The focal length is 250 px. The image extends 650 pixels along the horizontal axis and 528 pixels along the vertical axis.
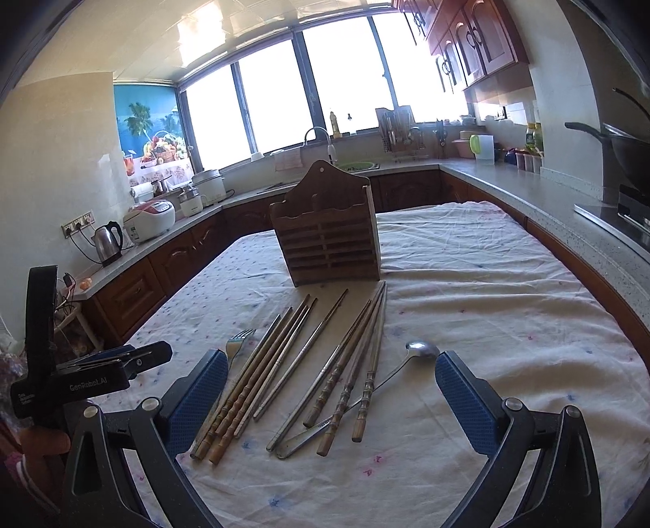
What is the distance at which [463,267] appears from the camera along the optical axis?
342 millimetres

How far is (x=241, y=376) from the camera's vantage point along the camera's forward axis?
24.7 cm

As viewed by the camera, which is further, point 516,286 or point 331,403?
point 516,286

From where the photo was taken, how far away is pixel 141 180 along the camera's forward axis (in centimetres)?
148.7

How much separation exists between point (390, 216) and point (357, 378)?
18.96 inches

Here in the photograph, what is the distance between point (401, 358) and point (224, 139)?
2.527m

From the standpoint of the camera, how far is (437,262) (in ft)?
1.218

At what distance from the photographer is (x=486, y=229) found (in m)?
0.438

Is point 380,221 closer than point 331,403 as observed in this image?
No

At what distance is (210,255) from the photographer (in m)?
1.448

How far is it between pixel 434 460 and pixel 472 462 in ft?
0.095

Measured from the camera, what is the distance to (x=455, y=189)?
38.58 inches

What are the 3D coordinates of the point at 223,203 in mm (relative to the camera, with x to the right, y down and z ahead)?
(-789, -558, 1680)

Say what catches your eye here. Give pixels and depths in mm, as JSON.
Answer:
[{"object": "table", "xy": [487, 284], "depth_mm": 287}, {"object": "chopsticks", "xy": [292, 368], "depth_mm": 245}, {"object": "wooden holder", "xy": [329, 239], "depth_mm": 354}, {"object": "spoon", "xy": [421, 350], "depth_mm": 220}]

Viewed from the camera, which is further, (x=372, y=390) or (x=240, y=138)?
(x=240, y=138)

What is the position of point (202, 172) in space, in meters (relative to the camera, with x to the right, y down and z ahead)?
(-1.041, -0.866, 1.720)

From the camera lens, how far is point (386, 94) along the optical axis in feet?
5.227

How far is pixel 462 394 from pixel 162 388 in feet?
1.058
